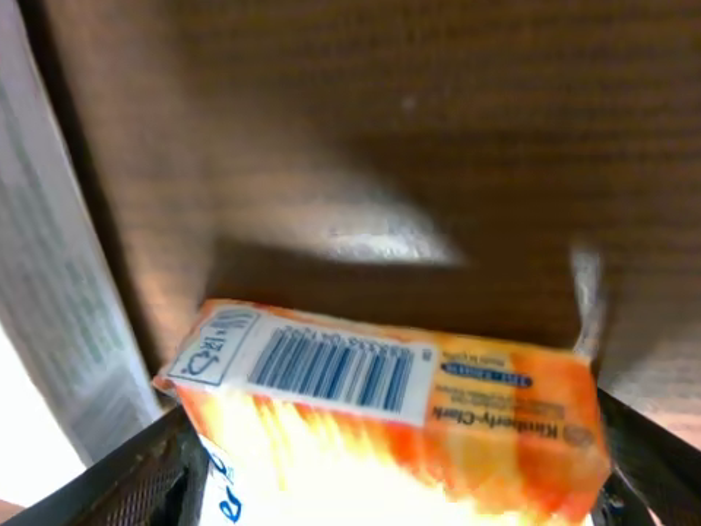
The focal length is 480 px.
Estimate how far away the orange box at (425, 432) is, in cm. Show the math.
Physical span ≈ 6.5 cm
Opposite edges: (177, 396), (610, 459)
Span in pixels = √((610 - 177)² + (459 - 396)²) = 438 px
Distance = focal length · physical span / span in pixels = 480 · 6.5 / 438 = 7.1 cm
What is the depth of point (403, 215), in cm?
8.0
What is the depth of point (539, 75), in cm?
6.5
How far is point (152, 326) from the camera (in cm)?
10.4
